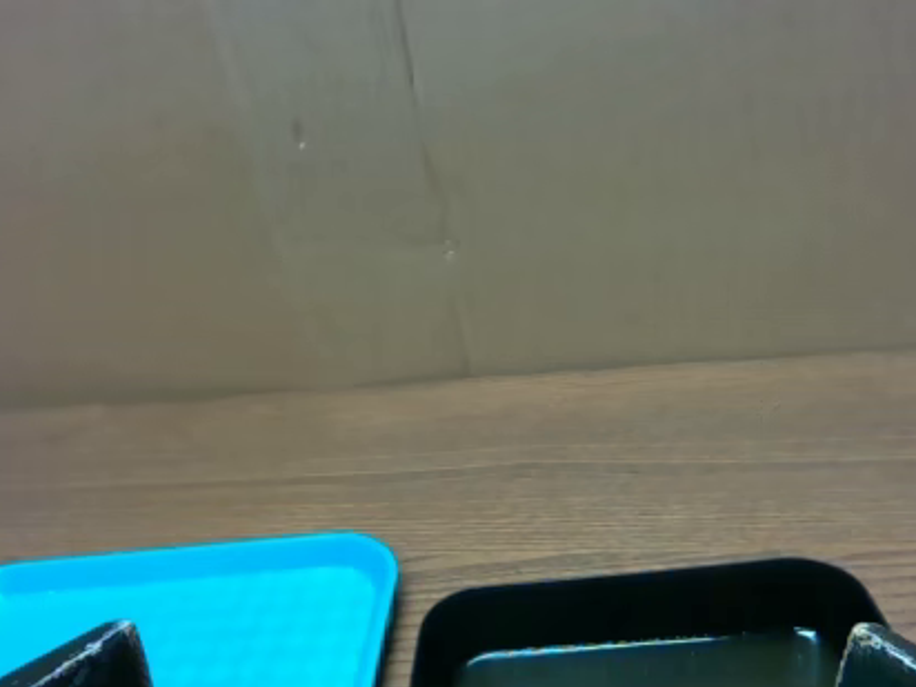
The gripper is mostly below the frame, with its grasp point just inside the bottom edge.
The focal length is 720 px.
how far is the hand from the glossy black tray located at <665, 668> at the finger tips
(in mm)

About 249 mm straight-line.

